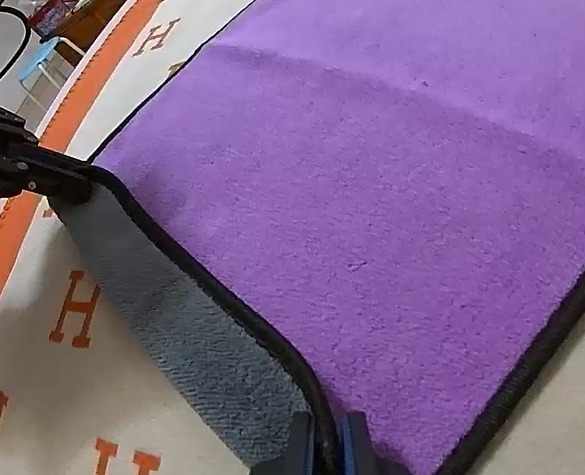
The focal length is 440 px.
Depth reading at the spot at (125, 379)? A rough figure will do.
7 in

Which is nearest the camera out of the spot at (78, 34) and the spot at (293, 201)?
The spot at (293, 201)

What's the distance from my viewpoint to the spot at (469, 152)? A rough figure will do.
6 in

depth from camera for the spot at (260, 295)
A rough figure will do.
7 in

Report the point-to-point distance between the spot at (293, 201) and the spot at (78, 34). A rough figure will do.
99 in

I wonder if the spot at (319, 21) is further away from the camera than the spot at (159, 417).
Yep

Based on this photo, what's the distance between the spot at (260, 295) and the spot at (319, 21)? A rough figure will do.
7 in

